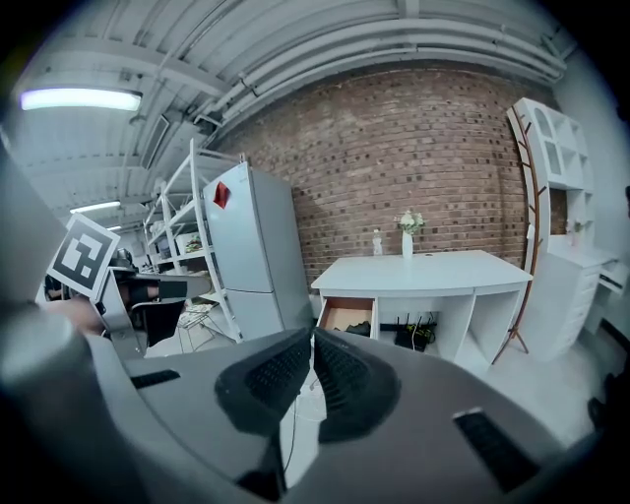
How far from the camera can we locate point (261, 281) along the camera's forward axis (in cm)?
92.4

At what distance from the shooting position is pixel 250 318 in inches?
42.61

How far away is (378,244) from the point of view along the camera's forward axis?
3.370 ft

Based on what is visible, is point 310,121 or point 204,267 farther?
point 204,267

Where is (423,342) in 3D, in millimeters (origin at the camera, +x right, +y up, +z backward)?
(904, -724, -963)

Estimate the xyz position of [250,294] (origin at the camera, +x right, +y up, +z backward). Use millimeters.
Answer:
(-455, -289, -998)

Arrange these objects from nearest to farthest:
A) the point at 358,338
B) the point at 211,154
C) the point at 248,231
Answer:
the point at 358,338, the point at 248,231, the point at 211,154

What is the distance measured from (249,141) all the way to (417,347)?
2.583 meters

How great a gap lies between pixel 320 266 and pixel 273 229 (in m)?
0.604

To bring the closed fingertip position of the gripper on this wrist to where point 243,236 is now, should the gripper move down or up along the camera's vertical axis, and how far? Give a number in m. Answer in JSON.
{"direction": "up", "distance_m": 0.165}

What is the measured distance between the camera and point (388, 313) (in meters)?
1.190

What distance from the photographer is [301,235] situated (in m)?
1.408

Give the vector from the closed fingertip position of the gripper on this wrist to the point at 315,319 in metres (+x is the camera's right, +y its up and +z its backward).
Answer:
(0.020, -0.652, -1.433)

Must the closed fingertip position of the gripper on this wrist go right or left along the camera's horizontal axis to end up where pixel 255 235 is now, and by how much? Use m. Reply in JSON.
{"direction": "left", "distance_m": 0.345}

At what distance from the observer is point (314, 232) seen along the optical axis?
1.350 meters

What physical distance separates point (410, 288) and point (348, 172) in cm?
98.2

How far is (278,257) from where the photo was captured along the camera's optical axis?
3.388 feet

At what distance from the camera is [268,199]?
964 mm

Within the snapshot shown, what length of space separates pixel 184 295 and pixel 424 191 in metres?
1.362

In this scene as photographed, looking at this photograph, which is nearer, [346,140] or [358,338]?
[358,338]

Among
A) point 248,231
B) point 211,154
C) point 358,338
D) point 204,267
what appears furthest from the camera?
point 204,267

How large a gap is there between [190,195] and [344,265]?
1.853 m

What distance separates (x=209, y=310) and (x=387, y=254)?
1.655 meters

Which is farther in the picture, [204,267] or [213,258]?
[204,267]

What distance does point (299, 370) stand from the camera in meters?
0.090

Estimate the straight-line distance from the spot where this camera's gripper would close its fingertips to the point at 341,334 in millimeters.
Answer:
28

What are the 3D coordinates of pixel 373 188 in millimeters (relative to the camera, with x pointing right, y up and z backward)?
(465, 518, -1069)
